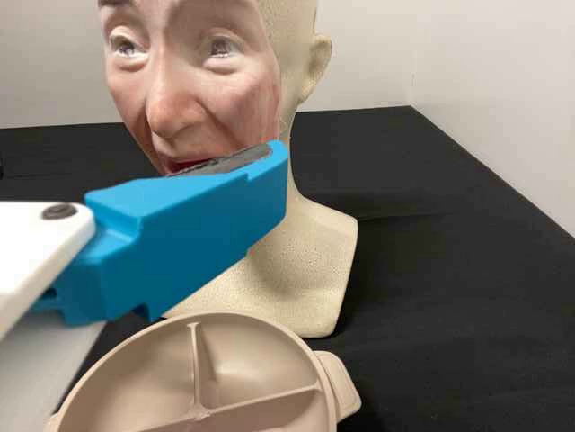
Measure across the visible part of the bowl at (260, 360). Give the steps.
True span: about 18.6 cm
Opposite edges: (87, 372), (347, 372)
Span in pixels = 347 - 87 = 260 px
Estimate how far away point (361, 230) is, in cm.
50.5
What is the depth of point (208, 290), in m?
0.369
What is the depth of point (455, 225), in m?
0.504
